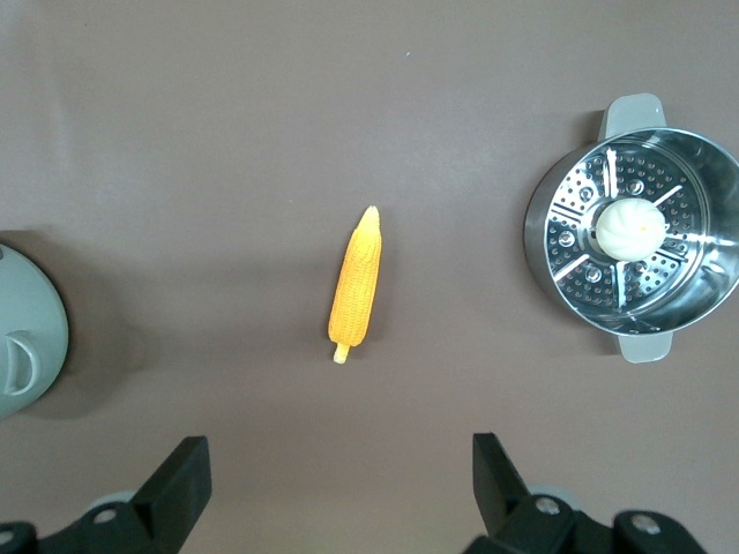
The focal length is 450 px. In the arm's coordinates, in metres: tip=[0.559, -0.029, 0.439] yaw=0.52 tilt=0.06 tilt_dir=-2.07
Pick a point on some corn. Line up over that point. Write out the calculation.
Corn: at (358, 277)
Going straight down, the gripper lands at: (379, 274)
Gap right in the picture: about -0.024 m
Gap up in the picture: about 0.002 m
Picture right, in the arm's axes = (cos(yaw), sin(yaw)) = (cos(0.52), sin(0.52)) = (0.868, 0.497)
Picture up, in the arm's axes = (-sin(yaw), cos(yaw)) = (-0.497, 0.868)
Move = gap right * picture right + gap up * picture up = -0.024 * (0.868, 0.497) + 0.002 * (-0.497, 0.868) = (-0.022, -0.010) m
Target = tip + move = (0.559, -0.029) + (-0.022, -0.010) = (0.537, -0.039) m
Length of the move = sqrt((-0.022)^2 + (-0.010)^2) = 0.024 m
Lined up before the move (within 0.02 m)? 0.024 >= 0.02, so no
